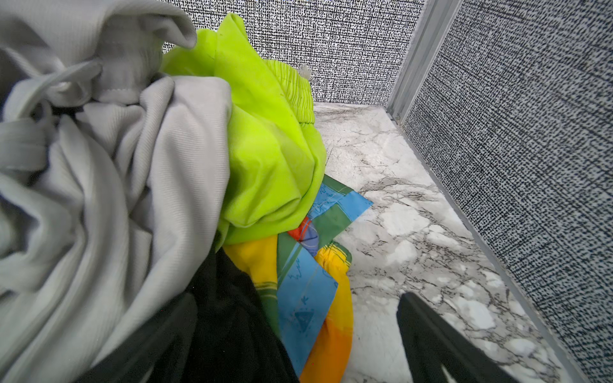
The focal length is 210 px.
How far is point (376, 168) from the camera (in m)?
0.301
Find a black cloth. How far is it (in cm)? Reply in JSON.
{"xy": [237, 351], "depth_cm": 10.6}
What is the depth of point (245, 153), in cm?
12.5
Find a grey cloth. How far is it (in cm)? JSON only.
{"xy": [113, 176], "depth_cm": 9.2}
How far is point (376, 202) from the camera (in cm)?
25.9
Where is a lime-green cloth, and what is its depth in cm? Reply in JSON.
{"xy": [275, 145], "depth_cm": 13.1}
